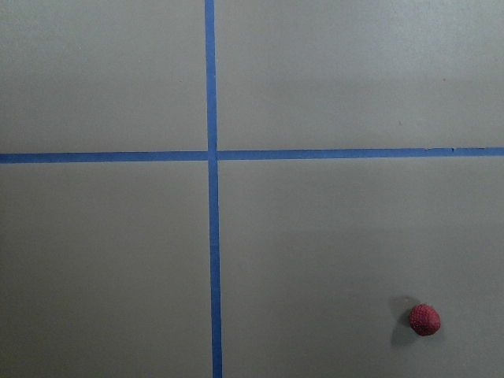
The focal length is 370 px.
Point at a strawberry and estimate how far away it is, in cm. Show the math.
Pixel: (424, 318)
Endpoints: (414, 330), (434, 310)
Size in the image = √((434 − 414)² + (330 − 310)²) = 28 px
Real size ≈ 2.9 cm
Depth = focal length × real size ÷ size in the image = 370 × 2.9 ÷ 28 = 38.3 cm
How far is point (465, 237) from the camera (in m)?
0.404
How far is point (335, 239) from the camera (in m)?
0.391
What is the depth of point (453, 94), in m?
0.407
